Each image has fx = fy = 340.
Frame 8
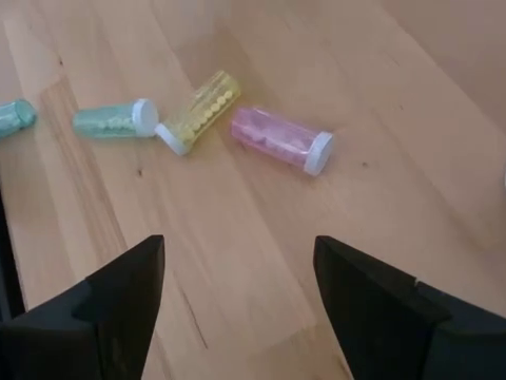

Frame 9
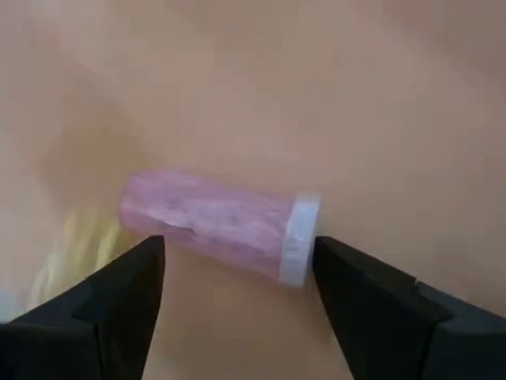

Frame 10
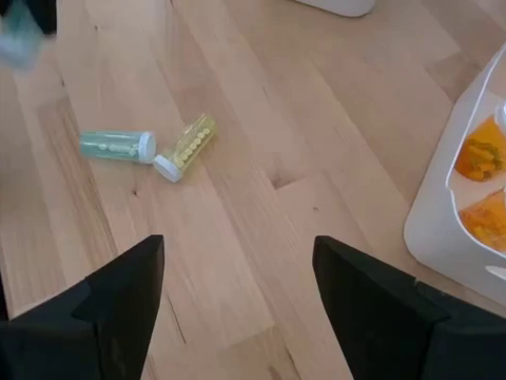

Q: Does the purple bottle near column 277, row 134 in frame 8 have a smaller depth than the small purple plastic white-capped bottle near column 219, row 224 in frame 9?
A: no
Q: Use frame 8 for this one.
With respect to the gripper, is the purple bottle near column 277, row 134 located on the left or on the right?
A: right
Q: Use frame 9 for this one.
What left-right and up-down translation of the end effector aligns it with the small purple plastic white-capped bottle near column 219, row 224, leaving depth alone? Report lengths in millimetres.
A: left: 9, up: 9
